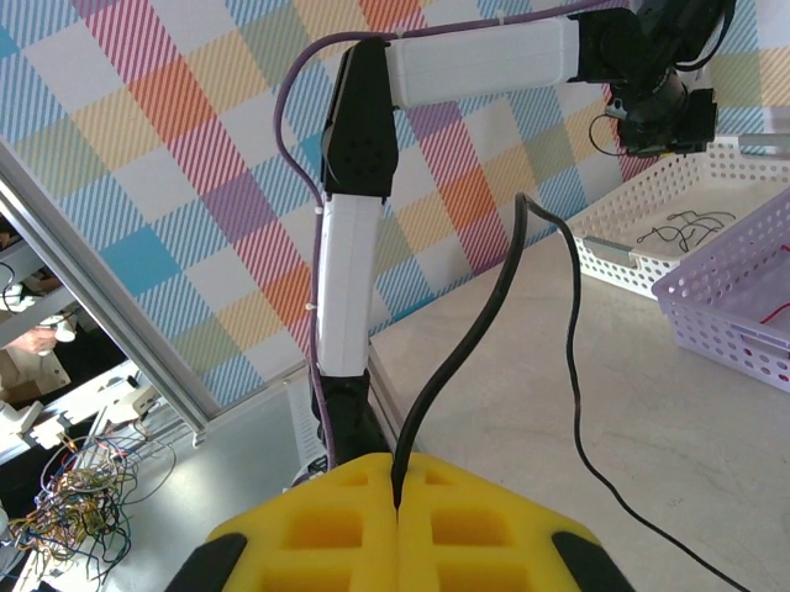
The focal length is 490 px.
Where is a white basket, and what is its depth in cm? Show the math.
Location: (720, 179)
Edges: (592, 275), (741, 151)
Size in the image = √((741 − 592)² + (275 − 151)²) = 194 px
Actual size ≈ 29.0 cm
Distance from the camera = focal length × actual size ÷ size in the image = 490 × 29.0 ÷ 194 = 73.2 cm
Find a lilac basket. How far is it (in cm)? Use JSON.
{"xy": [728, 286], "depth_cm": 54.4}
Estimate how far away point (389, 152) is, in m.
0.425
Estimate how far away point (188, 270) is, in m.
0.774
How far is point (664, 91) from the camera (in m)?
0.461
